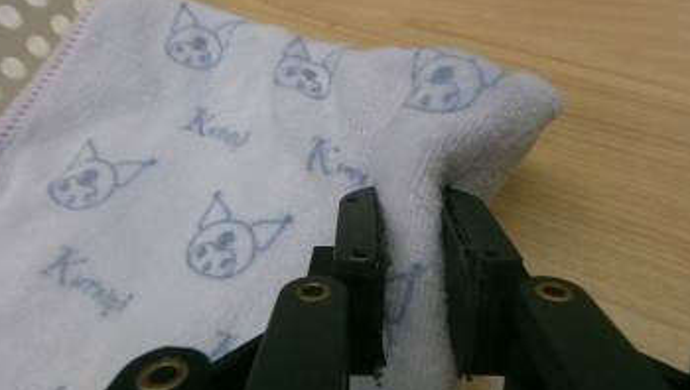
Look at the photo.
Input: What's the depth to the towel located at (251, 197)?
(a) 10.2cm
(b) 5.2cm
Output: (a) 10.2cm
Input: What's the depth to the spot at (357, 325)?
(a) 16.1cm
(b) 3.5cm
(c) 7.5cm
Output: (c) 7.5cm
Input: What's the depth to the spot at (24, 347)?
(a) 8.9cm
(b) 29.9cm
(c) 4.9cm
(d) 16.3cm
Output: (a) 8.9cm
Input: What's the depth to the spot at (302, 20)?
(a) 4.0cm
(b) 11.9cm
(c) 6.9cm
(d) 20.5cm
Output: (d) 20.5cm
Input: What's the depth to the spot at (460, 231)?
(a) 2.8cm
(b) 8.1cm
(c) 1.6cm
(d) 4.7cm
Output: (b) 8.1cm
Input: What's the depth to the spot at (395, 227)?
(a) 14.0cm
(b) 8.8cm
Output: (b) 8.8cm
